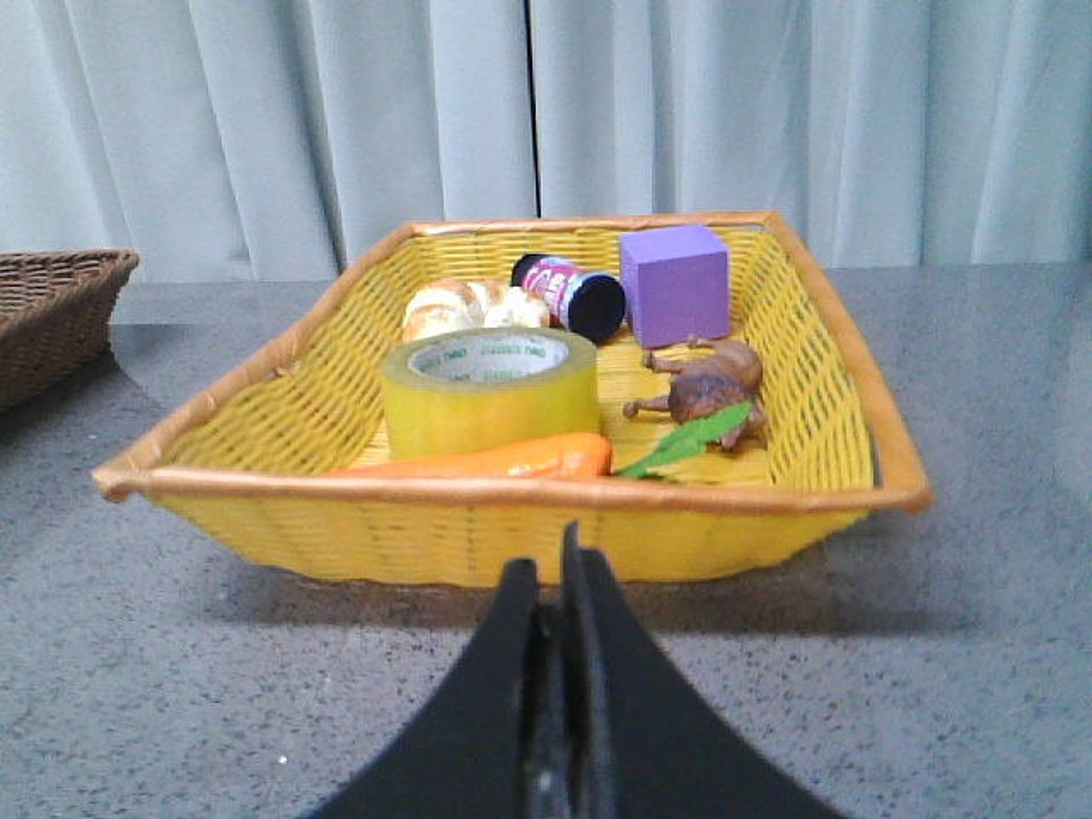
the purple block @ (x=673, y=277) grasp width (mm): 67
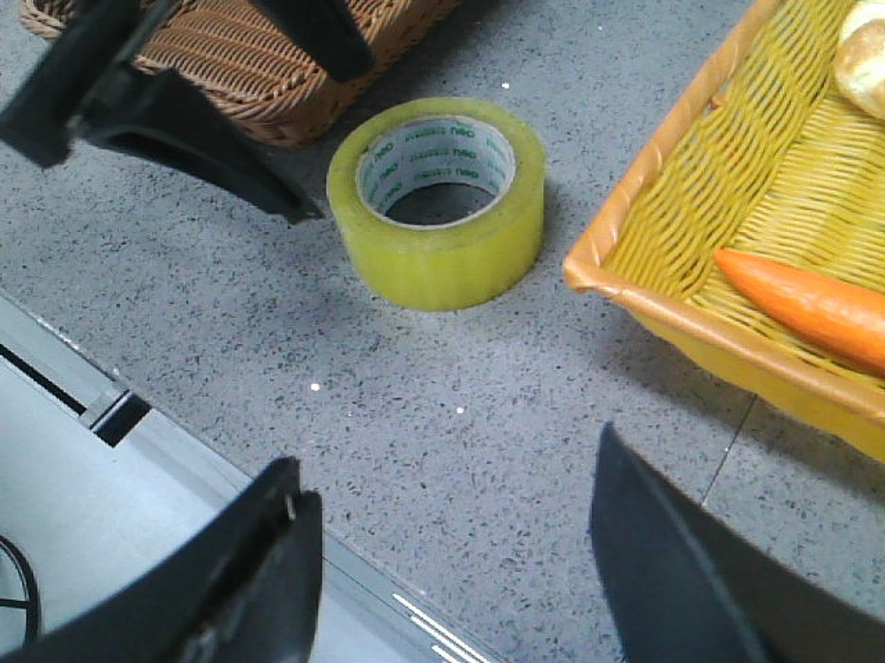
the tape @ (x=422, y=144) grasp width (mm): 104
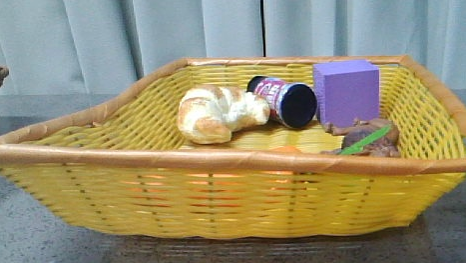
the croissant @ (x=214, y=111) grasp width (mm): 92
